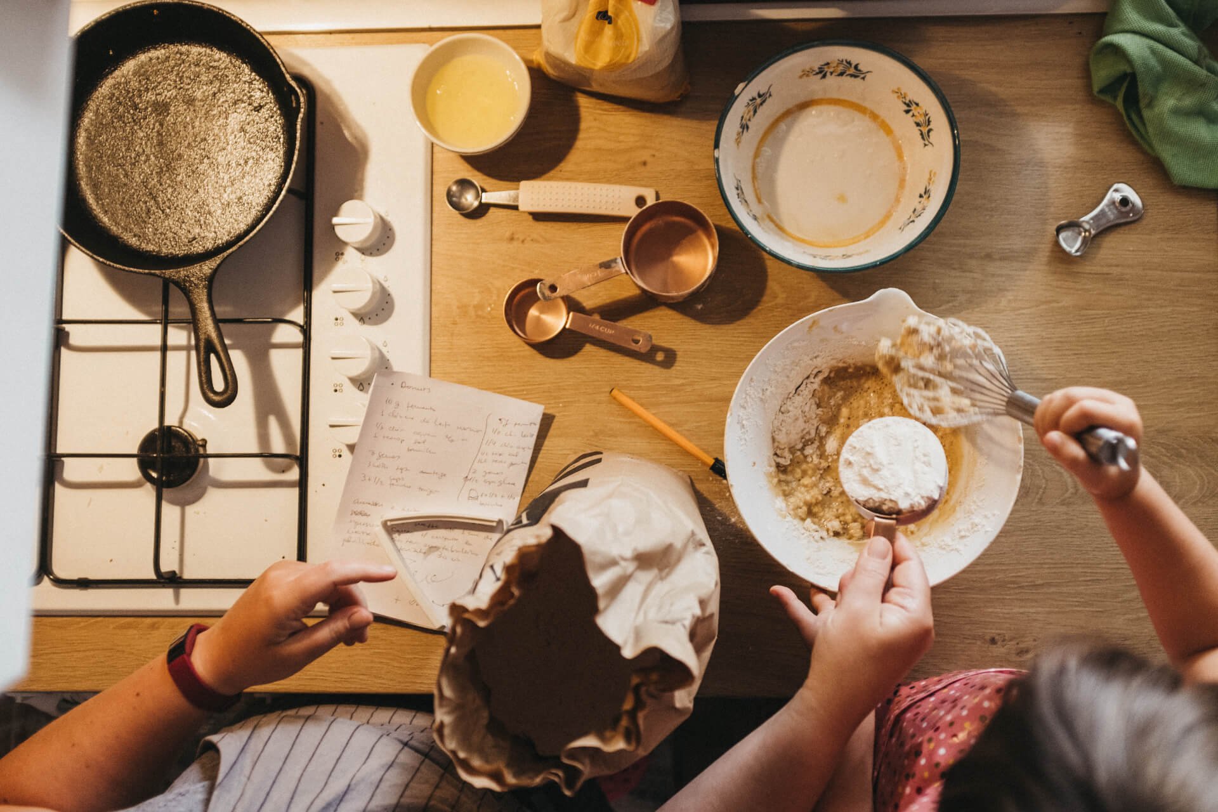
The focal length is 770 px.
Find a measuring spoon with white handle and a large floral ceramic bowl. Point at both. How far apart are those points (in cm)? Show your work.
Measuring spoon with white handle: pixel (552, 197), depth ≈ 72.8 cm
Large floral ceramic bowl: pixel (837, 155), depth ≈ 71.2 cm
Gap across the image ≈ 26.7 cm
Depth gap = 72.8 - 71.2 = 1.6 cm
Straight-line distance = sqrt(gap across the image^2 + depth gap^2) = sqrt(26.7^2 + 1.6^2) = 26.7 cm
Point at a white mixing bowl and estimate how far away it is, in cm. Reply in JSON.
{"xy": [758, 465], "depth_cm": 67.3}
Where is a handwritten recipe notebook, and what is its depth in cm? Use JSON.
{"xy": [432, 480], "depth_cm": 73.4}
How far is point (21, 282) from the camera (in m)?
0.362
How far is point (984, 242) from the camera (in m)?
0.715
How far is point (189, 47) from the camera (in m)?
0.728
